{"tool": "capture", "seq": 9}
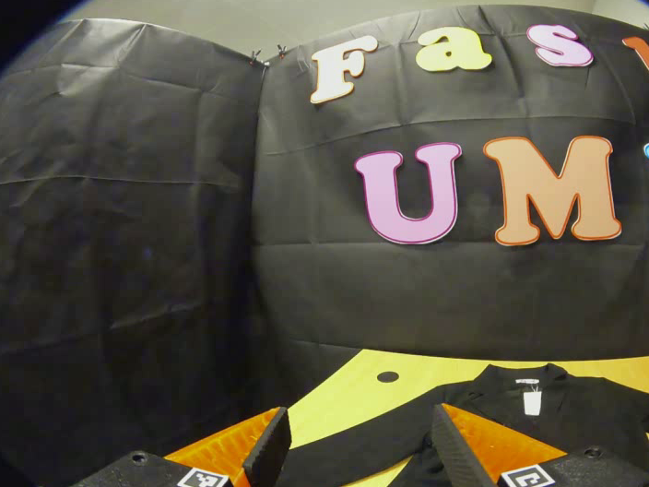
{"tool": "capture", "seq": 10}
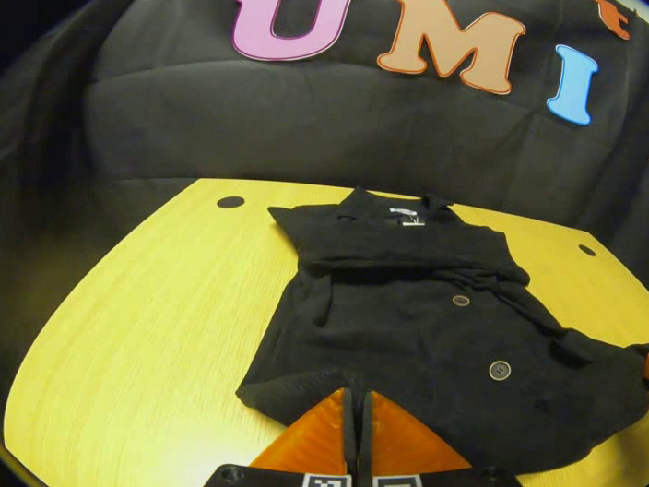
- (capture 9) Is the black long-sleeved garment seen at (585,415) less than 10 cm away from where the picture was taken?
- No.
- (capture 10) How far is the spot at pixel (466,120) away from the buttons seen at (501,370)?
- 59.7 cm.
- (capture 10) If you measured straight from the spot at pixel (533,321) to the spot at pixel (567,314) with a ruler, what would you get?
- 9.0 cm.
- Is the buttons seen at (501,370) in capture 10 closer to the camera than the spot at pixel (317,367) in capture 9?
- Yes.
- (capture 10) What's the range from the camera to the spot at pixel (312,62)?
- 53.9 cm.
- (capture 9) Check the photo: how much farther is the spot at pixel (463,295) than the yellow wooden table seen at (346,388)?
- 9.6 cm.
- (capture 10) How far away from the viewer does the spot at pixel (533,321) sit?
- 25.5 cm.
